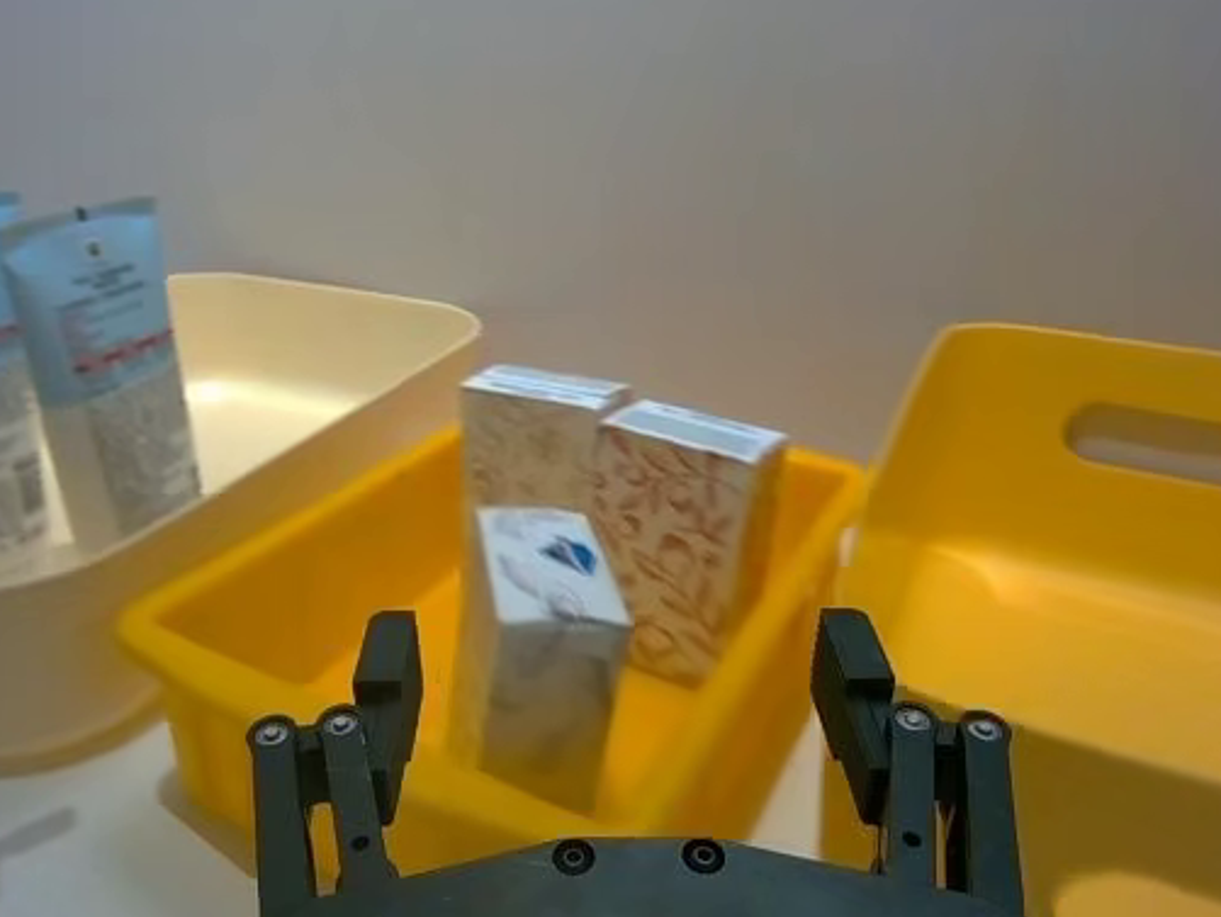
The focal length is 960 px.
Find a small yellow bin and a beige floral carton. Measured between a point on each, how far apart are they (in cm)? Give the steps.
Small yellow bin: at (246, 638), depth ≈ 33.4 cm
Beige floral carton: at (684, 475), depth ≈ 34.6 cm
Gap across the image ≈ 16.5 cm
Depth gap = 34.6 - 33.4 = 1.2 cm
Total distance = √(gap across the image² + depth gap²) = √(16.5² + 1.2²) = 16.5 cm
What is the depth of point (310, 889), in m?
0.127
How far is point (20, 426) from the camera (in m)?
0.392
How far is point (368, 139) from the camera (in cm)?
56.0
